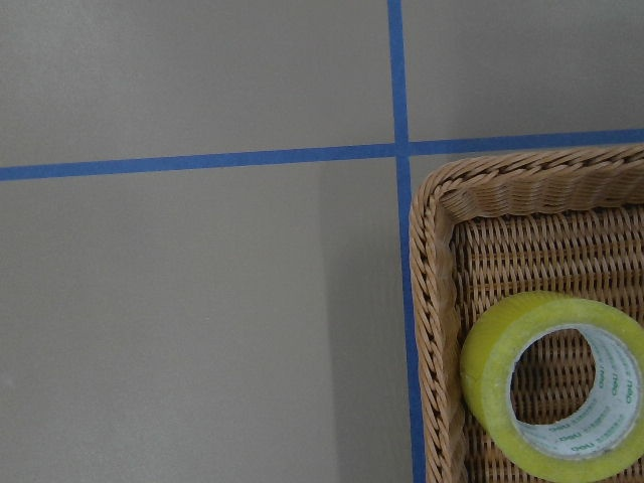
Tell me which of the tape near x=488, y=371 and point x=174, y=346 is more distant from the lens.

point x=174, y=346

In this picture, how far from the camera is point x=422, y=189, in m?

about 0.282 m

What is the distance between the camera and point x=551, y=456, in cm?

about 28.3 cm

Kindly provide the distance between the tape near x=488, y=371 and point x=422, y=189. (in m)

about 0.118 m

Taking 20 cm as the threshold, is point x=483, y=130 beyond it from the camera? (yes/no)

yes

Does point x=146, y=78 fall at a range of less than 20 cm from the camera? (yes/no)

no

